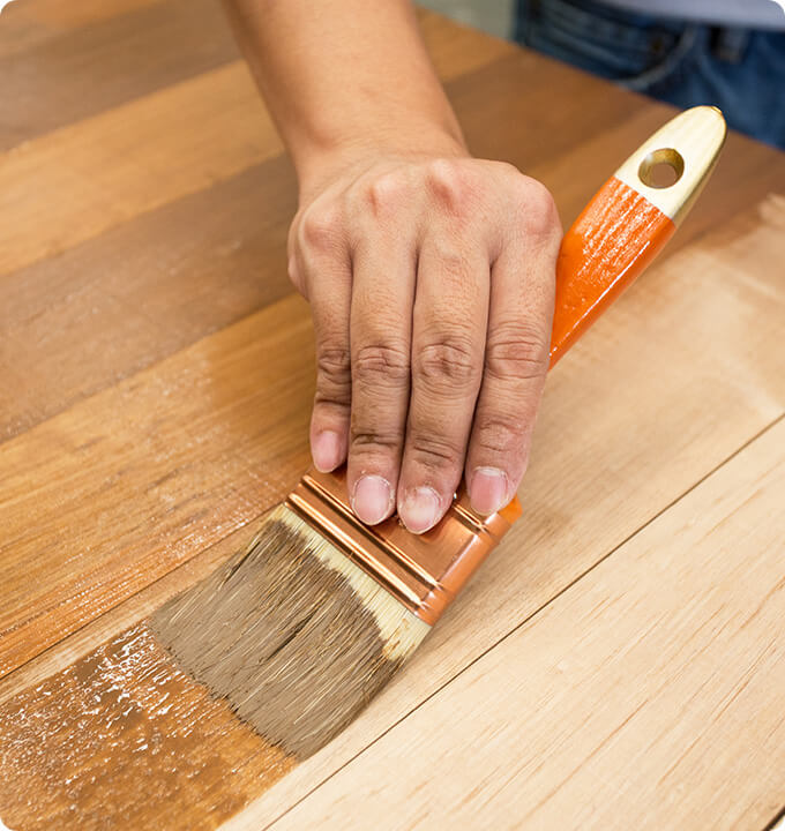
Is the paintbrush's width bigger than 3 cm? Yes
Could you tell me how long the orange brush handle at pixel (630, 227) is in the real world, in centimetres? Reply in plain English. At its longest, the orange brush handle at pixel (630, 227) measures roughly 13.1 cm.
Let's figure out how wide the brush bristle is. I need it in centimetres. Reply in plain English. The brush bristle has a width of 6.0 cm.
For this image, determine the depth of the brush bristle. I need it in centimetres. Reply in plain English. The camera sees the brush bristle at a depth of 37.3 cm.
